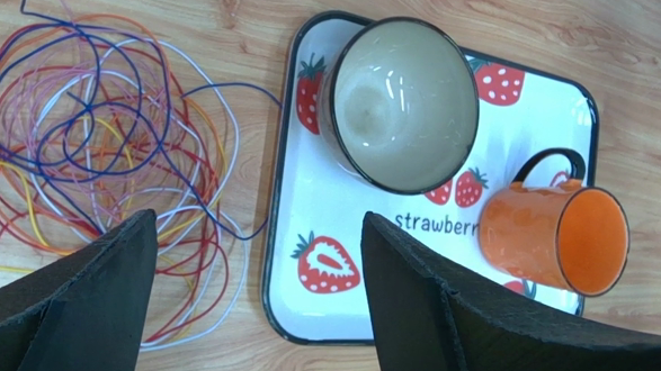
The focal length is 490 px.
Prompt: So, the beige bowl at (399,90) or the orange mug, which would you say is closer to the gripper's fingertips?
Response: beige bowl

Prompt: Moving the beige bowl at (399,90) toward the strawberry-print tray at (538,114): is that a move to the left or to the right in this view?
Response: right

Prompt: Tell me whether the orange mug needs to go down or up in the image to reach the strawberry-print tray at (538,114).
Response: up

Prompt: Would the gripper's fingertips pass the strawberry-print tray at (538,114) on a forward move of 10 centimetres? True or false?
Response: false

